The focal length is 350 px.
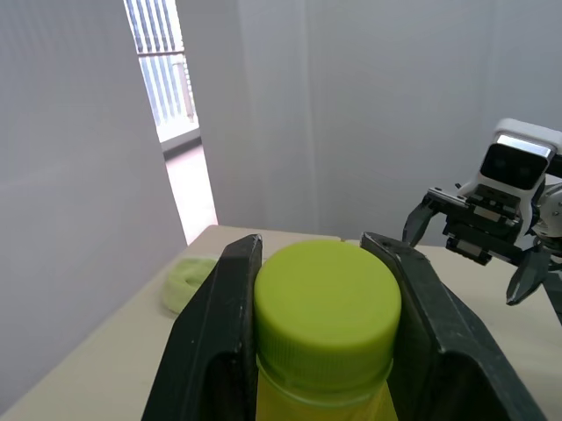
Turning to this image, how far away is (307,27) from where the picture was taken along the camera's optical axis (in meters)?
0.855

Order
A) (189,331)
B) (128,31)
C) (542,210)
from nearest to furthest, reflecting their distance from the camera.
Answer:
(189,331), (542,210), (128,31)

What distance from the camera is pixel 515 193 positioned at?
10.04 inches

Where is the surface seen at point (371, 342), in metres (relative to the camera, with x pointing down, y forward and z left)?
(0.024, 0.063, -0.016)

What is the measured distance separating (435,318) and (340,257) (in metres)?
0.025

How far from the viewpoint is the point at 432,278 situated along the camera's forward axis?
0.234ft

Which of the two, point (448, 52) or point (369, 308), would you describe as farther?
point (448, 52)

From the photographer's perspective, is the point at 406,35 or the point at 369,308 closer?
the point at 369,308

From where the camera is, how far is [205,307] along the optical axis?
2.54 inches

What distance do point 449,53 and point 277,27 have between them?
0.418m

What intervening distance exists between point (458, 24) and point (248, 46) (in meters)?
0.503

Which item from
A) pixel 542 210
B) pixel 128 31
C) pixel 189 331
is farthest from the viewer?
pixel 128 31

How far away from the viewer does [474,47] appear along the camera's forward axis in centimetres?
79.3

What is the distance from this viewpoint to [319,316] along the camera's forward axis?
2.60 inches

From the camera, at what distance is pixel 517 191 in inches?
9.96

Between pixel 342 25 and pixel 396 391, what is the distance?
0.914 metres

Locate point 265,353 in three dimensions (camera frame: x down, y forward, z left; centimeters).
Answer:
(2.9, 7.0, 0.3)

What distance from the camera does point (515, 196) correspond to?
0.257 metres

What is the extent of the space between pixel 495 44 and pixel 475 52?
0.043m

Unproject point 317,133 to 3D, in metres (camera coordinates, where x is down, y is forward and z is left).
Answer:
(-0.209, 0.956, -0.096)

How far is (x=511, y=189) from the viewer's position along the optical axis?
0.255 metres

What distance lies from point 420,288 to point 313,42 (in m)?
0.910

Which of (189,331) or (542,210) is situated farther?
(542,210)
